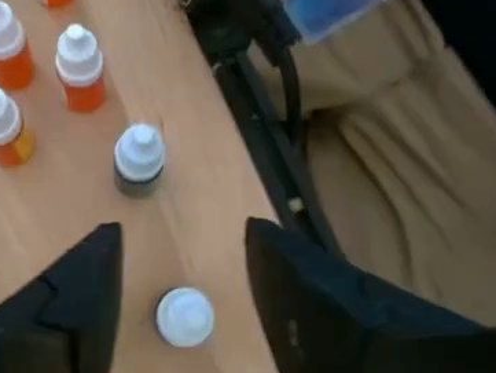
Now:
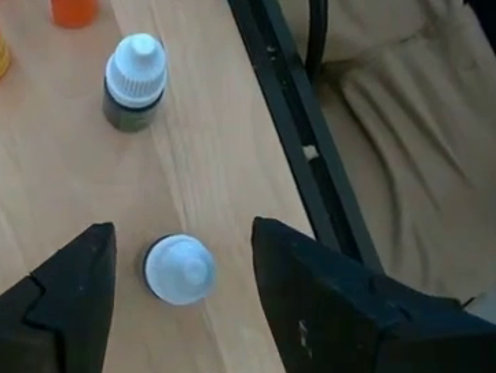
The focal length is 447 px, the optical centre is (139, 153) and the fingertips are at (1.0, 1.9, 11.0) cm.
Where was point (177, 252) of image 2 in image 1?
[183, 303]
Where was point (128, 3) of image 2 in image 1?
[130, 87]
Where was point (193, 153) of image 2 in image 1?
[193, 212]
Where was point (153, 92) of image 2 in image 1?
[154, 169]
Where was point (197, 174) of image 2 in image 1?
[197, 230]
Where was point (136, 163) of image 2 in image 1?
[144, 224]
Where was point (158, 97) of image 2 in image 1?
[159, 171]
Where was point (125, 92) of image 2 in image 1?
[131, 171]
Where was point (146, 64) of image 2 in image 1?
[146, 150]
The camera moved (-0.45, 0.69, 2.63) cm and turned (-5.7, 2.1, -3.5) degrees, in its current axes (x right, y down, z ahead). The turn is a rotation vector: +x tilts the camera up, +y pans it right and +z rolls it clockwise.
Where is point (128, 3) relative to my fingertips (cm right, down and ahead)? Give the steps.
In image 1: (130, 87)
Lens distortion: small
With the camera's turn undone = (130, 87) rotated by (5.7, -2.1, 3.5) degrees = (119, 40)
Parallax in y = 40 - 3 = 37 px
Pixels from centre = 40 - 153 = -113 px
Depth = (focal length * move down - pixels from centre * move ahead) / parallax = (447 * 0.69 - (-113) * 2.63) / 37 = (308.43 - (-297.19)) / 37 = 605.62 / 37 = 16.4 cm
Right of the camera = (x - centre x) * depth / focal length = (128 - 139) * 16.4 / 447 = -0.4 cm
Down from the camera = (y - centre y) * depth / focal length = (3 - 153) * 16.4 / 447 = -5.5 cm
Offset = (right, down, depth) - fingertips = (-0.4, -5.5, 16.4) - (1.0, 1.9, 11.0) = (-1.4, -7.4, 5.4) cm
Between the fingers? no
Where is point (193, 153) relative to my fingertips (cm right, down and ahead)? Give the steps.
In image 1: (193, 212)
Lens distortion: small
With the camera's turn undone = (193, 212) rotated by (5.7, -2.1, 3.5) degrees = (174, 170)
Parallax in x = 174 - 193 = -19 px
Pixels from centre = 174 - 139 = 35 px
Depth = (focal length * move right - pixels from centre * move ahead) / parallax = (447 * (-0.45) - 35 * 2.63) / (-19) = (-201.15 - 92.05) / (-19) = -293.2 / (-19) = 15.4 cm
Right of the camera = (x - centre x) * depth / focal length = (193 - 139) * 15.4 / 447 = 1.9 cm
Down from the camera = (y - centre y) * depth / focal length = (153 - 153) * 15.4 / 447 = 0.0 cm
Offset = (right, down, depth) - fingertips = (1.9, 0.0, 15.4) - (1.0, 1.9, 11.0) = (0.9, -1.9, 4.4) cm
Between the fingers? no
